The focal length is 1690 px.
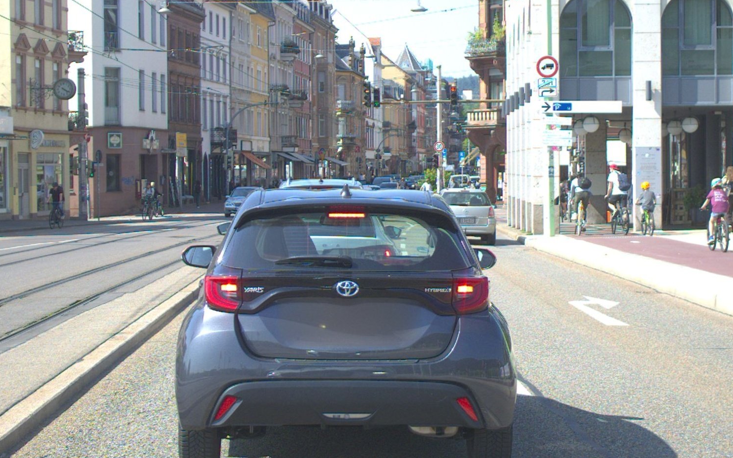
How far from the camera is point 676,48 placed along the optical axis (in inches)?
1857

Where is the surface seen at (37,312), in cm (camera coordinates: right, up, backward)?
(-375, -95, -1921)

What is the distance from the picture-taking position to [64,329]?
16.7 m

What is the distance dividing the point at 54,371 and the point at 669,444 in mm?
5005

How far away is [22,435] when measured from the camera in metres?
9.56

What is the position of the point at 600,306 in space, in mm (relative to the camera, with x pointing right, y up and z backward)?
(2936, -968, -21227)

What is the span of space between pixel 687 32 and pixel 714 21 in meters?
0.79

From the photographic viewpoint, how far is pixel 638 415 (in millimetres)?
11383

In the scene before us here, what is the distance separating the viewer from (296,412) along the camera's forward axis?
8.26m

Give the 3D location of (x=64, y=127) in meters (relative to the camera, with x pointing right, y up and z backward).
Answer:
(-13.25, 4.43, -73.78)

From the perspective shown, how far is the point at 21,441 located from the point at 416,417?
8.05ft

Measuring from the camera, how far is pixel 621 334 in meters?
17.5

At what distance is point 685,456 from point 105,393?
4.34 metres

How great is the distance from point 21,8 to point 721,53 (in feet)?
107

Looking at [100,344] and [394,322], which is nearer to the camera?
[394,322]

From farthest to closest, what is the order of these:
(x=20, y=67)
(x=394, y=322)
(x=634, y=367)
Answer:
(x=20, y=67), (x=634, y=367), (x=394, y=322)

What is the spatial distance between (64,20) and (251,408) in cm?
6759

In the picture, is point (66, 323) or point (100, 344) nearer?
point (100, 344)

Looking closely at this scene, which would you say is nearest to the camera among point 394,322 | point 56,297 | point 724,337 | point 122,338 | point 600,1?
point 394,322

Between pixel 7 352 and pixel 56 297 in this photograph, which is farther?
pixel 56 297

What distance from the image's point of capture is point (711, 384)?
13.2 m

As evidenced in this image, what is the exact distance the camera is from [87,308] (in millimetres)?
20189

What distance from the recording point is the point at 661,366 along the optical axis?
14.3 metres
